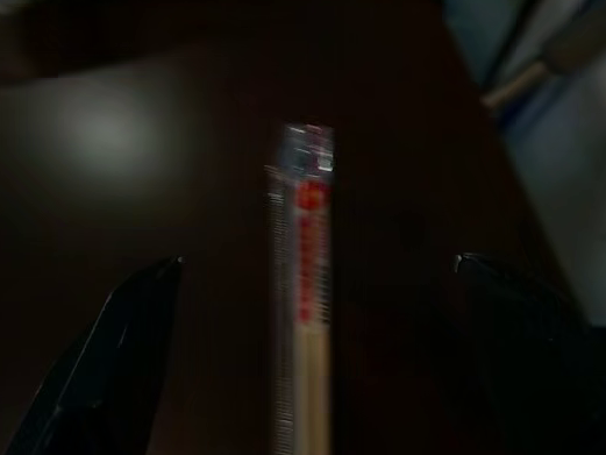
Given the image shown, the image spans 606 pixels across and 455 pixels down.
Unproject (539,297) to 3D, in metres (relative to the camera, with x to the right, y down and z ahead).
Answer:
(0.042, 0.012, 0.086)

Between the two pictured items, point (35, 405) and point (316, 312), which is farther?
point (316, 312)

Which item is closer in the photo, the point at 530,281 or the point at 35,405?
the point at 35,405

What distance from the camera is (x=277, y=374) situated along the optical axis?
0.147m

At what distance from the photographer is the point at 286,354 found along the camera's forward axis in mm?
148

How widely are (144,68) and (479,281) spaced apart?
0.530 ft

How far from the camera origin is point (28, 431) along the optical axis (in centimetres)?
6.3

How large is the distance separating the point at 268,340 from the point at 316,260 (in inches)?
1.20

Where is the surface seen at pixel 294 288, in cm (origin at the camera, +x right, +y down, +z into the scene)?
(-0.3, 2.0, 15.5)

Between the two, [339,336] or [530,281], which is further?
[339,336]

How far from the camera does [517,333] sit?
0.085 metres

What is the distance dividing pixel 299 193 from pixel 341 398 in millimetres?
68

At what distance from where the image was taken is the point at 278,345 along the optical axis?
0.150 meters

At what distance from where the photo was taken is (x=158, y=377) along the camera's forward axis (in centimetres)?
8.8

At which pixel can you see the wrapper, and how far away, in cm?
(305,300), 15.3 cm

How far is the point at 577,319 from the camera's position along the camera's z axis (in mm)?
82

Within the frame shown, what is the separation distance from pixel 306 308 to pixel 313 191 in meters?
0.042

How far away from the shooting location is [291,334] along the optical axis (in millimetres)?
150
